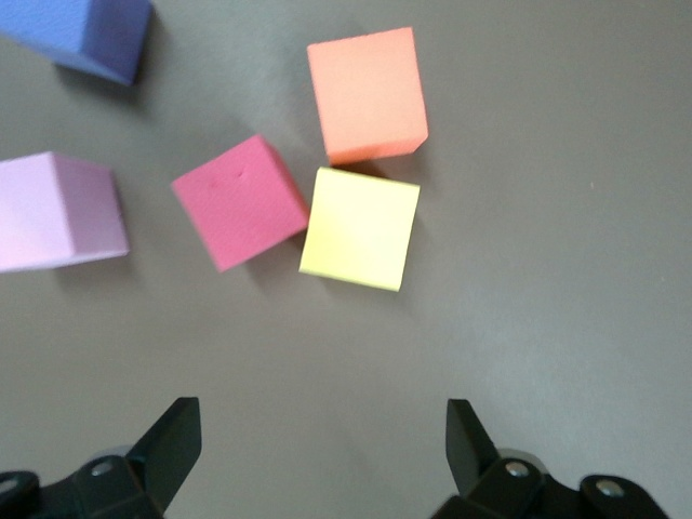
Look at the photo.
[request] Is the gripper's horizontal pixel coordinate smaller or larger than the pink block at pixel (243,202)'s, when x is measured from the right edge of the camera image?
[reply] smaller
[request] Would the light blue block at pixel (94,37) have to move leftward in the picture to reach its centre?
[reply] no
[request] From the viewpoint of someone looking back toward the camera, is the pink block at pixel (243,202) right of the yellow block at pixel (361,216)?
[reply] yes
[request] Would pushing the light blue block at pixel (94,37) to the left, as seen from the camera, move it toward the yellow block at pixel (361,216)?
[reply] no
